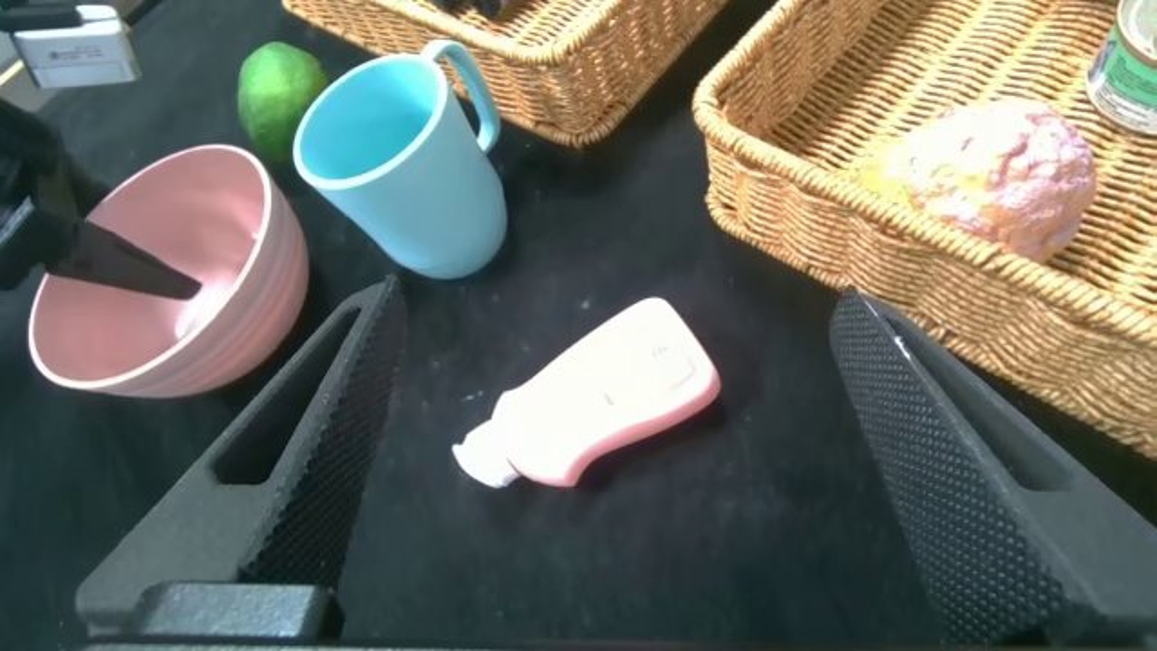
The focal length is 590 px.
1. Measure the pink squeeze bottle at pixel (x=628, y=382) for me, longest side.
11.0 centimeters
